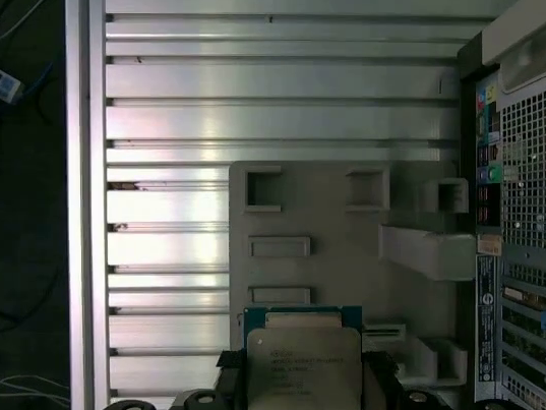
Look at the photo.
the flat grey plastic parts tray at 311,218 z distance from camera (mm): 377
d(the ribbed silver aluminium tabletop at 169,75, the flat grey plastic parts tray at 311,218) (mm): 190
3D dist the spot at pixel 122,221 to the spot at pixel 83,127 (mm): 95
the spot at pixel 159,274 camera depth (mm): 383
